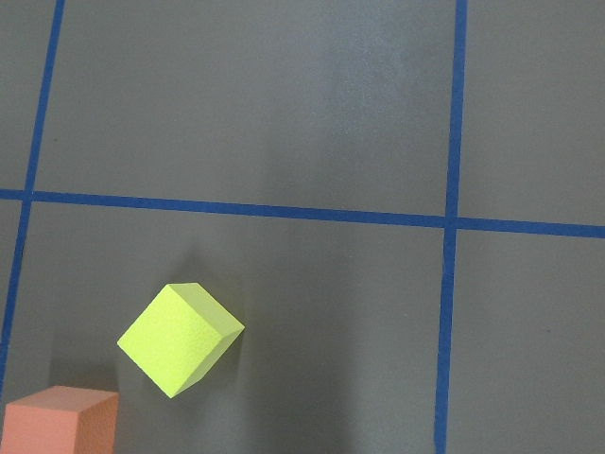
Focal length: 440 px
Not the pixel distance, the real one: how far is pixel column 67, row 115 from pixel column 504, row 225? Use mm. 422 mm.
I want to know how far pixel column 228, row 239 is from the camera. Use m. 0.396 m.
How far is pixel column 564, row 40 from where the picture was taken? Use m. 0.379 m.
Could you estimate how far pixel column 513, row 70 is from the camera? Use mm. 382 mm.
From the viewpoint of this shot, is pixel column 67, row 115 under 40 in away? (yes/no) Yes.
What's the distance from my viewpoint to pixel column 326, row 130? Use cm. 39.6 cm.
